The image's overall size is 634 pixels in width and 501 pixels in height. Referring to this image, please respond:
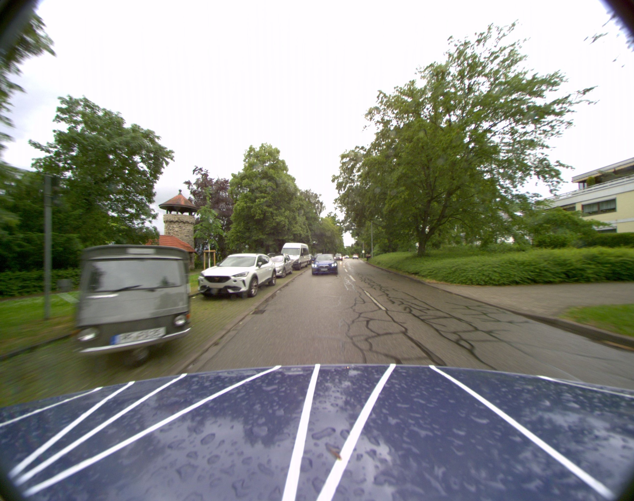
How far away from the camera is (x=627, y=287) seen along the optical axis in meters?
8.84

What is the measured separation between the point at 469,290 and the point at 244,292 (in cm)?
939

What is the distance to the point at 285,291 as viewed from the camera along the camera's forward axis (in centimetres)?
983

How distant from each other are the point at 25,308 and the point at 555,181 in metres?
24.6

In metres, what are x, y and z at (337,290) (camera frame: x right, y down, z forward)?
(0.85, 1.62, 9.58)

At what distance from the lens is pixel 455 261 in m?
13.8

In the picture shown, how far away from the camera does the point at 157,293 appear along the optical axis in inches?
156

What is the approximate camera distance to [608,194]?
2177 centimetres

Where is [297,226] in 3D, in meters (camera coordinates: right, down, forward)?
(-2.62, -3.23, 27.42)

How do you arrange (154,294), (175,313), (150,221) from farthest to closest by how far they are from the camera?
(150,221) > (154,294) > (175,313)

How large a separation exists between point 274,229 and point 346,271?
40.5ft

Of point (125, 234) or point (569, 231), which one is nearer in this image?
point (569, 231)

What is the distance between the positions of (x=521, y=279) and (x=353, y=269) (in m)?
12.6

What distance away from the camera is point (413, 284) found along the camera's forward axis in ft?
39.4

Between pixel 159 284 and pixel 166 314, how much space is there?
1.08 metres

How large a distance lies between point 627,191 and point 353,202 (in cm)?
2561

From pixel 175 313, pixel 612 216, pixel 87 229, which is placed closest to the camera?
pixel 175 313

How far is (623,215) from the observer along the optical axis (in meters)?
20.7

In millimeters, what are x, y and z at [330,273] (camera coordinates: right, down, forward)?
(943, 1619, 17448)

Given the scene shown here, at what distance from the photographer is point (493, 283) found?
9.63 meters

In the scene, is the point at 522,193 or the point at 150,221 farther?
the point at 150,221

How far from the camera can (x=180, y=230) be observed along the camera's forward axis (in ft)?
92.4
